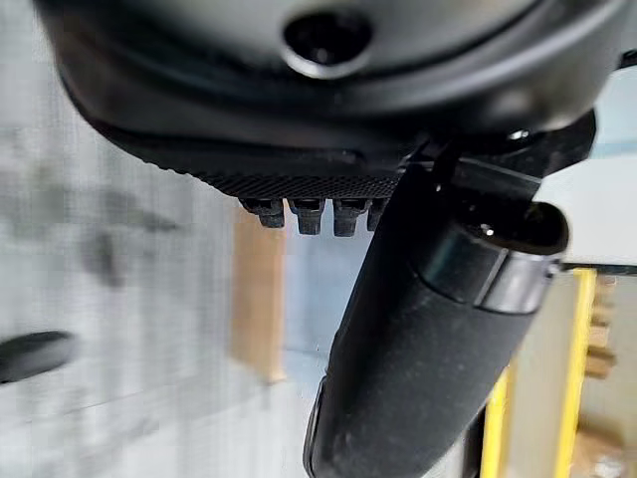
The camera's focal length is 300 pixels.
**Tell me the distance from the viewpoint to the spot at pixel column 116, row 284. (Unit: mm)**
542 mm

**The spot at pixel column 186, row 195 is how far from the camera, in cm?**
60.6 cm

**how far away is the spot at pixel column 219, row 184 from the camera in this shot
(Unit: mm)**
85 mm

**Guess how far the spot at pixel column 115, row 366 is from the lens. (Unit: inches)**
21.9 in

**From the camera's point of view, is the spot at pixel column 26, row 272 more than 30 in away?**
no

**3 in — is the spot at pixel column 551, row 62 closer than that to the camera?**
yes

